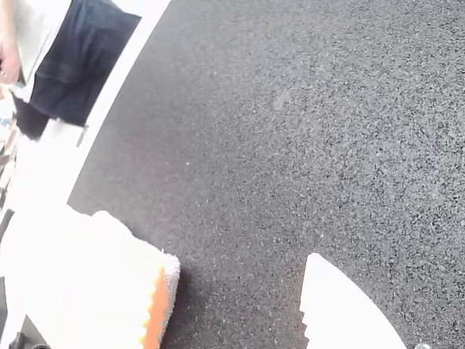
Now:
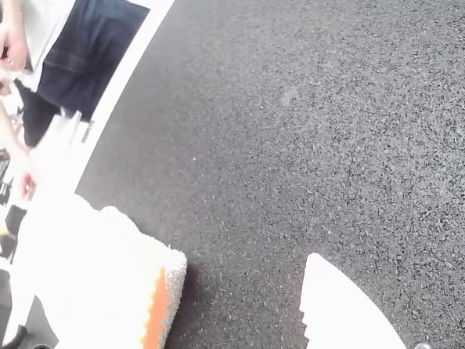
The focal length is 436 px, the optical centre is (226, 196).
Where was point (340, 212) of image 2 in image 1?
[332, 216]
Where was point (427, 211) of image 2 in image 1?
[420, 214]
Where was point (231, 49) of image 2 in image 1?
[224, 53]
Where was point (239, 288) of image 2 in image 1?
[232, 292]
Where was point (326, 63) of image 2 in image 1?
[318, 67]
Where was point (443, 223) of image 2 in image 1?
[435, 226]
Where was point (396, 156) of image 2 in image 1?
[388, 159]
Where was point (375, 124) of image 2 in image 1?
[367, 127]
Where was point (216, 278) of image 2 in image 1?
[210, 282]
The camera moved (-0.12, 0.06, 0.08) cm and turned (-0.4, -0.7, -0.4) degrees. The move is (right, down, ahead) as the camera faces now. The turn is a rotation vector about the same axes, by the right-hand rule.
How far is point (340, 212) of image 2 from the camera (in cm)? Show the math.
In image 1: (332, 216)
Lens distortion: small
Without the rotation = (332, 216) rotated by (0.4, 0.7, 0.4) degrees = (337, 214)
Disparity in x = 337 - 340 = -3 px, too small to triangulate
Estimated depth ≈ 20.1 cm
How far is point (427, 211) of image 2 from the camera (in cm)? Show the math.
In image 1: (420, 214)
Lens distortion: too large to triangulate
Estimated depth ≈ 16.1 cm
